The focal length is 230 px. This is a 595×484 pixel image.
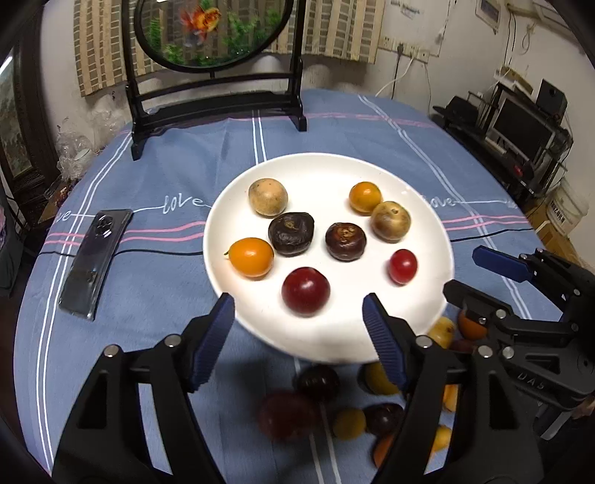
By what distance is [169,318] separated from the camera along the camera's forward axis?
0.17 meters

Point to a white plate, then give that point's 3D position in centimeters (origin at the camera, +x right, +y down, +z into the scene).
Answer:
[327, 169], at (4.1, -8.8, 29.5)

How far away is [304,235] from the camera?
8.44 inches

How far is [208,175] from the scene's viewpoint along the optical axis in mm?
297

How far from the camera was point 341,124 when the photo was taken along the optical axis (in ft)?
1.42

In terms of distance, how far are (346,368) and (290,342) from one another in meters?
0.06

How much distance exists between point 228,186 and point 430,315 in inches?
9.35

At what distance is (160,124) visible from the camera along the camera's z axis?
0.37 meters

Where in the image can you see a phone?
(95, 260)

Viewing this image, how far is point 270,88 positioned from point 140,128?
0.78 m

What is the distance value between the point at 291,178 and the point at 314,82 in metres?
0.95

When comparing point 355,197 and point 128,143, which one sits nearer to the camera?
point 355,197

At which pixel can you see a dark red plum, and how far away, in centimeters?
(305, 292), 16.7 centimeters

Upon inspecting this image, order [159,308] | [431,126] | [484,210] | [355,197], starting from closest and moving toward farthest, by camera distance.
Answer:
1. [159,308]
2. [355,197]
3. [484,210]
4. [431,126]

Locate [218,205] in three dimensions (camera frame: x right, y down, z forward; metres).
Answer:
(-0.080, -0.031, 0.223)

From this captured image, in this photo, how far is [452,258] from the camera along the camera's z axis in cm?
19.7

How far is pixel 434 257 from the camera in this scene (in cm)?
21.5

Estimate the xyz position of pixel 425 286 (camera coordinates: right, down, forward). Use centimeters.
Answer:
(12.9, 5.0, 19.9)

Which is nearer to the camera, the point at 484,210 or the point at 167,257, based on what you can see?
the point at 167,257

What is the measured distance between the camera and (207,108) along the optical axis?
0.39 meters

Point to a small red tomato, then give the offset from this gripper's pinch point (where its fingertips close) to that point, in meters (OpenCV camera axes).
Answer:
(402, 265), offset (0.096, -0.008, 0.063)
